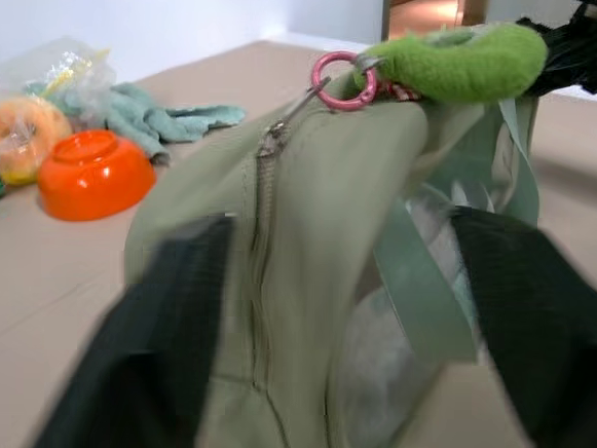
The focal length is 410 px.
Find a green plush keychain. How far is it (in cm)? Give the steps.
Pixel: (507, 68)
Endpoints: (380, 77), (545, 56)
Apparent size = sqrt((545 - 380)^2 + (77 - 56)^2) = 166 px
True size ≈ 4.7 cm
Depth = focal length * true size / apparent size = 410 * 4.7 / 166 = 11.6 cm
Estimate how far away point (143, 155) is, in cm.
40.1
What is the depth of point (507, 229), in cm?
8.4
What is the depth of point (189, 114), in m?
0.512
